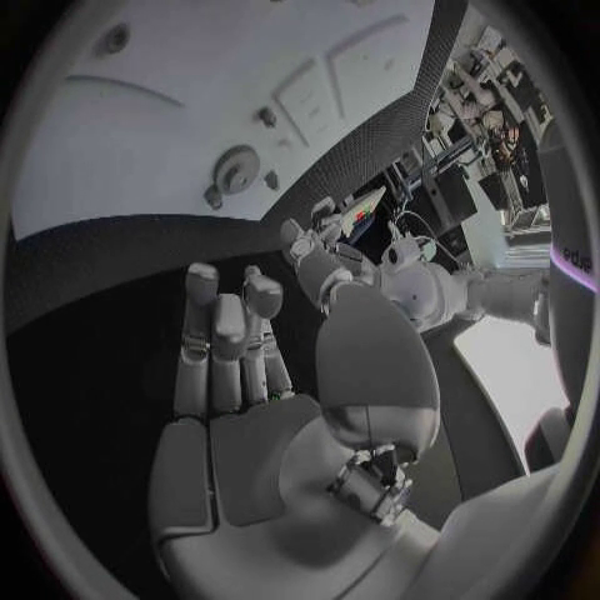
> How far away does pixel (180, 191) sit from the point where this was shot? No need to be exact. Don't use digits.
one hundred forty-nine millimetres
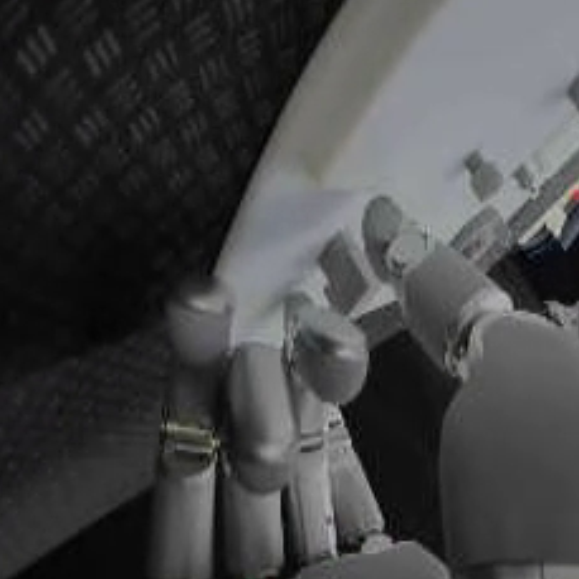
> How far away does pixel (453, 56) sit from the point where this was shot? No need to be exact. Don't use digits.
sixty-nine millimetres
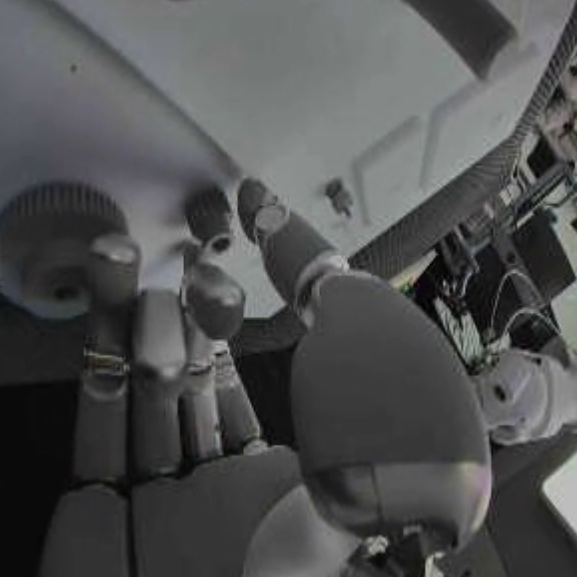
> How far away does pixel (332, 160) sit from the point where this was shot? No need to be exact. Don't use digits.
one hundred forty-five millimetres
